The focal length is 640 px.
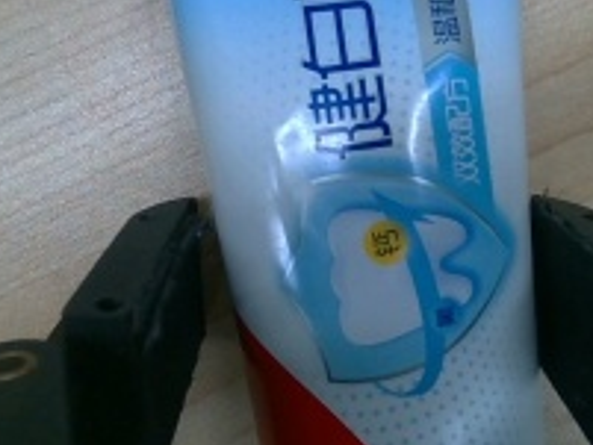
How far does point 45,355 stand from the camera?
6.5 centimetres

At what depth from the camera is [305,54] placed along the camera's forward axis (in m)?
0.08

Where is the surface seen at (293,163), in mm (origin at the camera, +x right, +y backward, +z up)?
(0, -84, 8)

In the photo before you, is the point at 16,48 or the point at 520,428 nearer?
the point at 520,428

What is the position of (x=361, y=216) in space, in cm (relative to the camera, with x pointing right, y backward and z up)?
(0.8, -8.3, 0.1)

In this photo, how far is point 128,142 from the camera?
0.11 m

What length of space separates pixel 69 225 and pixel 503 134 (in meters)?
0.07

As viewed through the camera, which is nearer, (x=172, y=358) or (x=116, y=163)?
(x=172, y=358)

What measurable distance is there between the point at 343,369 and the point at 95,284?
0.03m

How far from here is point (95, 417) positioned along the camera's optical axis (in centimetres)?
6.9

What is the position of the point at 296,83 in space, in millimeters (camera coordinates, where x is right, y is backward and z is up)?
(0, -84, 18)

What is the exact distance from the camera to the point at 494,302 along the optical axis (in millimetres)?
85

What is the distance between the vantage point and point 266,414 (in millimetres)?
81

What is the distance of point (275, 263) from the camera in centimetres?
8.4

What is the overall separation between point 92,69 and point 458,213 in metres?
0.06

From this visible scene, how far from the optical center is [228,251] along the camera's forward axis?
0.08 meters

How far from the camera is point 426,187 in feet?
0.27

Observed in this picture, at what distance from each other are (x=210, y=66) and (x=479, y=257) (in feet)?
0.14

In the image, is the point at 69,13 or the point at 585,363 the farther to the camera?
the point at 69,13

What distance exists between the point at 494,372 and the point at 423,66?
0.137 ft
